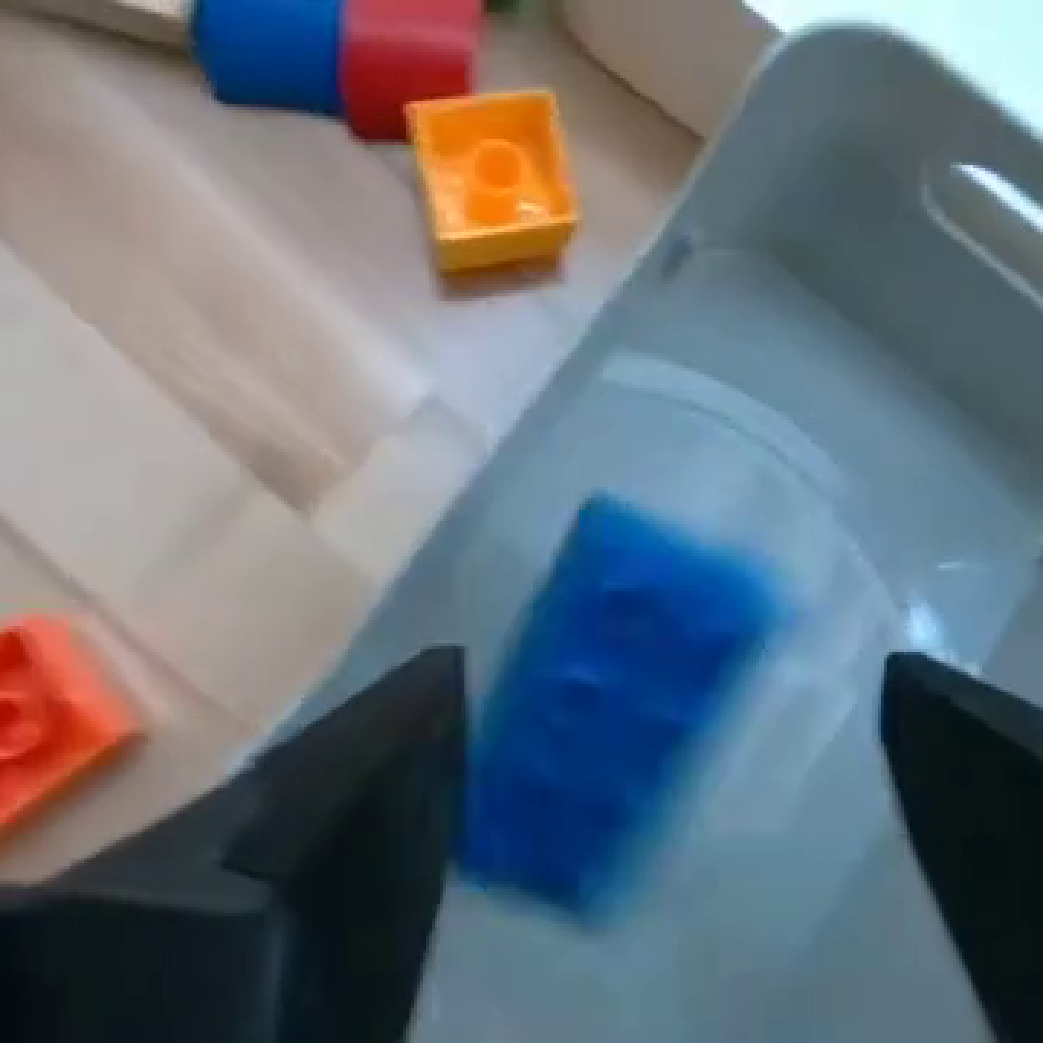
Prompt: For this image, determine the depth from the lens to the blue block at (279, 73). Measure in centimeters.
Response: The camera is 21.6 centimeters from the blue block at (279, 73).

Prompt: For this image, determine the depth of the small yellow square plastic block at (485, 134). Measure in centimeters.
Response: The camera is 21.3 centimeters from the small yellow square plastic block at (485, 134).

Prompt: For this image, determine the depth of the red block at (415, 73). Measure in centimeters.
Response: The camera is 21.6 centimeters from the red block at (415, 73).

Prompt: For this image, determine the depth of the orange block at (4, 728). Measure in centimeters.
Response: The camera is 18.6 centimeters from the orange block at (4, 728).

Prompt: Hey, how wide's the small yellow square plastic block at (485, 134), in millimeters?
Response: That'd be about 32 millimeters.

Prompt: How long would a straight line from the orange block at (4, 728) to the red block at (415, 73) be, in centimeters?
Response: Around 16.6 centimeters.

